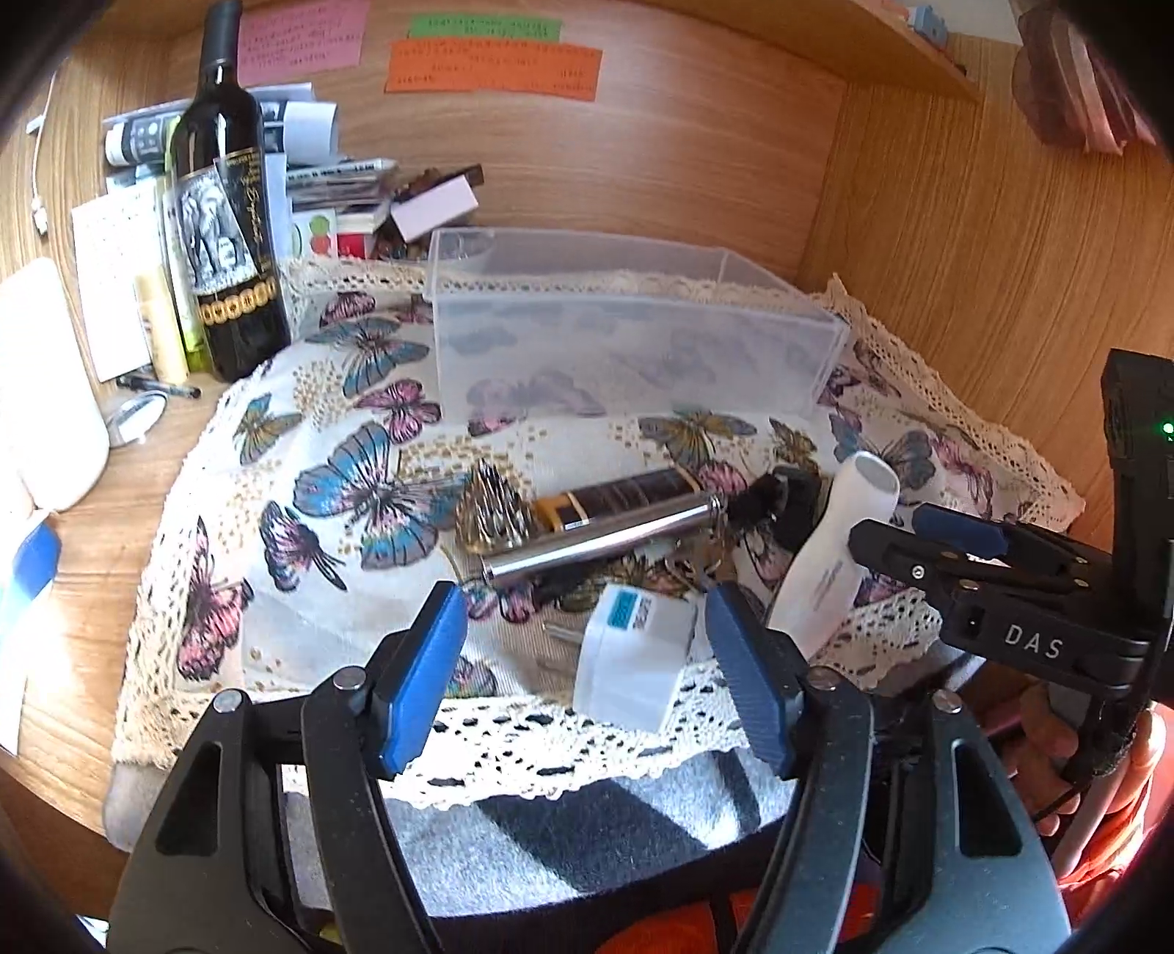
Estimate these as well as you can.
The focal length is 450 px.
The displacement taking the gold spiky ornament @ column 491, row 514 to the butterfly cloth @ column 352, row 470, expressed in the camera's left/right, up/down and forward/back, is 8 cm left, 2 cm up and 3 cm forward.
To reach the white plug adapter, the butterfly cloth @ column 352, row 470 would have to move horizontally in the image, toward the right.
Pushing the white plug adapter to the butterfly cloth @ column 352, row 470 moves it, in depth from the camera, farther
